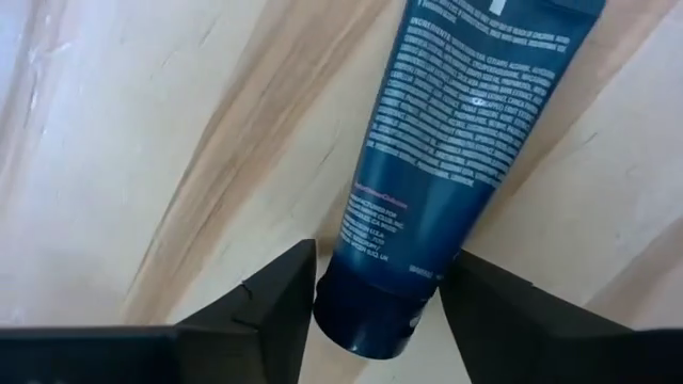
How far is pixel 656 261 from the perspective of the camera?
0.384 feet

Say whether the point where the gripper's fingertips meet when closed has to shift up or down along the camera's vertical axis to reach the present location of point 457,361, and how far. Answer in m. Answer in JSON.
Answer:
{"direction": "down", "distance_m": 0.045}

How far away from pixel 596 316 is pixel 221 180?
104mm

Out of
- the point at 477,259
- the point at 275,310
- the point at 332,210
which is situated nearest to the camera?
the point at 275,310

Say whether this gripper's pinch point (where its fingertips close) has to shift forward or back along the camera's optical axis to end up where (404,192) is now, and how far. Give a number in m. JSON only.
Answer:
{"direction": "back", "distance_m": 0.030}

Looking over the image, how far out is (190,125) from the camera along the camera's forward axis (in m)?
0.108

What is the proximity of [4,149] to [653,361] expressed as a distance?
0.551ft

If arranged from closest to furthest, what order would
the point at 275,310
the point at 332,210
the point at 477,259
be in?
the point at 275,310
the point at 477,259
the point at 332,210

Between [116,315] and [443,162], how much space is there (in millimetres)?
134

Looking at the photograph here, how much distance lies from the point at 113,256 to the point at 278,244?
0.061 m

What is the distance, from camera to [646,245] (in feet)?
0.379

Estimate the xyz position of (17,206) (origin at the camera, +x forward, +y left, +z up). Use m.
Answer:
(0.119, 0.113, -0.004)

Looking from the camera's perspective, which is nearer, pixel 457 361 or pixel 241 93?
pixel 241 93

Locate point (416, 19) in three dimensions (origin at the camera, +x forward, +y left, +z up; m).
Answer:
(0.074, -0.015, 0.038)

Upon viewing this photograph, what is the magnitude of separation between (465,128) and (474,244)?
54 millimetres

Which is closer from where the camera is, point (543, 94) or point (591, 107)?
point (543, 94)

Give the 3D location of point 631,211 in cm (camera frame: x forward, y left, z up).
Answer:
(11.2, -9.4, -0.5)

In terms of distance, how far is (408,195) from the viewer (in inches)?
3.13

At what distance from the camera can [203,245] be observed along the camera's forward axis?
0.398 ft

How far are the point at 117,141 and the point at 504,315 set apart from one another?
0.396 ft

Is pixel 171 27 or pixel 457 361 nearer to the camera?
pixel 171 27

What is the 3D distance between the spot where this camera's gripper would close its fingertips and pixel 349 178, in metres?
0.026

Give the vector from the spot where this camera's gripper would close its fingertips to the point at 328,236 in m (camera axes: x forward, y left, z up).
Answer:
(0.009, 0.016, 0.005)

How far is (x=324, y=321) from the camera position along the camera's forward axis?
0.093m

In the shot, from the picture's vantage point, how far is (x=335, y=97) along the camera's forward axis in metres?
0.104

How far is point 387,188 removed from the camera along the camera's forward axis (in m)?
0.080

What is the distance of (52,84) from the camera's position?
106 millimetres
